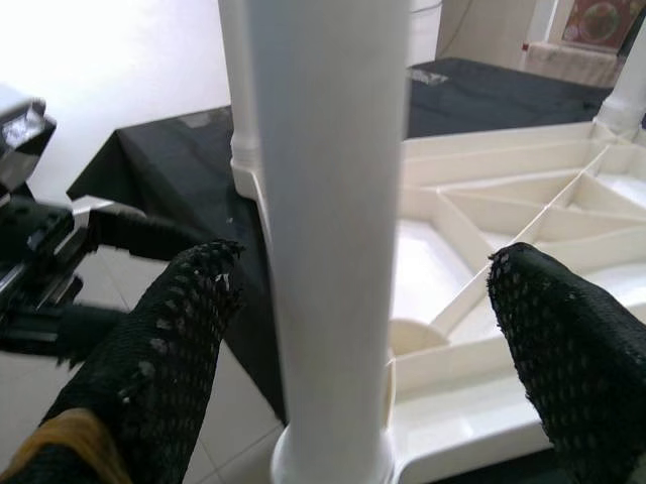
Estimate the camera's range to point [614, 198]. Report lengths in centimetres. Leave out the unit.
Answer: 37
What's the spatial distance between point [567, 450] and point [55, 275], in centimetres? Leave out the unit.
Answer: 23
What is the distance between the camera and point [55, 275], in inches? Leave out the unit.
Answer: 8
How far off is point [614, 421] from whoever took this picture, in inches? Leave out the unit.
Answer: 2
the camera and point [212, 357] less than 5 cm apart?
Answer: nope
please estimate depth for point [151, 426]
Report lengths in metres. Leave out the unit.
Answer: 0.06
